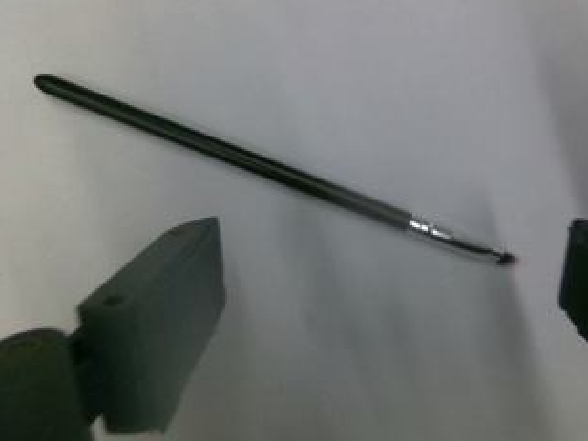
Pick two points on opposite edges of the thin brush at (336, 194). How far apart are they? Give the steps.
True size ~ 15.2 cm
Endpoints: (35, 78), (514, 263)
Size in the image = sqrt((514 - 35)**2 + (263 - 78)**2) = 513 px
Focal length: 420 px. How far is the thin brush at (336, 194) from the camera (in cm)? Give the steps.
Depth = focal length * true size / size in the image = 420 * 15.2 / 513 = 12.4 cm
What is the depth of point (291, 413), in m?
0.127
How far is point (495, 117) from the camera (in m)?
0.127
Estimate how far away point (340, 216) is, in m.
0.126
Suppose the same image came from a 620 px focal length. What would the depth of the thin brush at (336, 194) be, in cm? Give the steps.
Depth = focal length * true size / size in the image = 620 * 15.2 / 513 = 18.4 cm
